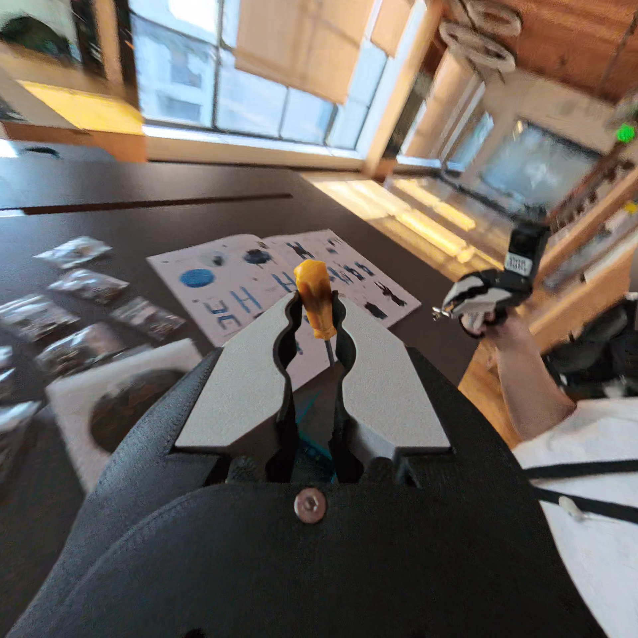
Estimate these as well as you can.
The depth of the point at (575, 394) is 2.22 m.
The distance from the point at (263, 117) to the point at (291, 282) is 4.70 m.
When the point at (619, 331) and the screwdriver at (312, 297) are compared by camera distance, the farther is the point at (619, 331).
